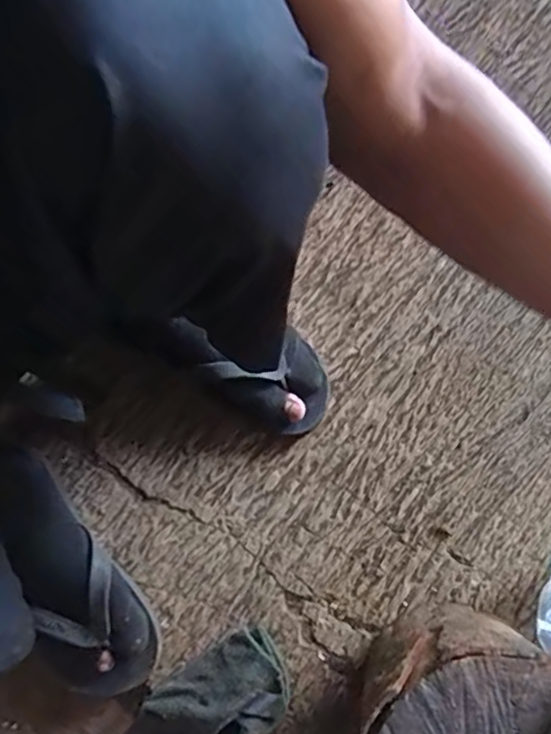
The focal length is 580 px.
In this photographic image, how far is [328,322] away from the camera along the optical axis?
0.652 meters

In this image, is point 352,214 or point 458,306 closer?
point 458,306

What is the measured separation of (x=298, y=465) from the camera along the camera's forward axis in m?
0.594

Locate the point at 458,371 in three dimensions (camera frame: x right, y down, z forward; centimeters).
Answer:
(20.1, 0.8, 61.1)

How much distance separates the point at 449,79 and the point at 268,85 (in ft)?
0.488

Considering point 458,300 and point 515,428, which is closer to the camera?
point 515,428

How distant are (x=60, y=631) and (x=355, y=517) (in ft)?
0.944

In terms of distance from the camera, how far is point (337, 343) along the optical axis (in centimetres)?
63.9

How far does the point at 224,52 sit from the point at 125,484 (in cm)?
47.6

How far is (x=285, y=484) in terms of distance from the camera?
23.13 inches

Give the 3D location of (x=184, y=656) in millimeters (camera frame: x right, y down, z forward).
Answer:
(-86, 283, 539)

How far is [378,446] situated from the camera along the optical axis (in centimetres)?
59.0

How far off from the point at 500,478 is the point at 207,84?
483mm

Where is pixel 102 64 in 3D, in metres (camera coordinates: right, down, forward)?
(-0.047, -0.083, 0.191)

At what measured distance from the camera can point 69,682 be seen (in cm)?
53.8

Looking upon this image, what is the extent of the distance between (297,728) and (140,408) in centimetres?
35.0

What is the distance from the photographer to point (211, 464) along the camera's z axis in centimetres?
60.2

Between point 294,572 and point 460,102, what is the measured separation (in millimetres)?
423

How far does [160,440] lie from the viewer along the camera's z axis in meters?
0.614

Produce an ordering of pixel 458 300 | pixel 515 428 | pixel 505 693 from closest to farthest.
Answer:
pixel 505 693 → pixel 515 428 → pixel 458 300

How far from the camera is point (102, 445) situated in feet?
2.038

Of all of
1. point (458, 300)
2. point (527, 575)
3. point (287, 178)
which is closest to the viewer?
point (287, 178)

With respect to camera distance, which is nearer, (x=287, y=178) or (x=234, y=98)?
(x=234, y=98)
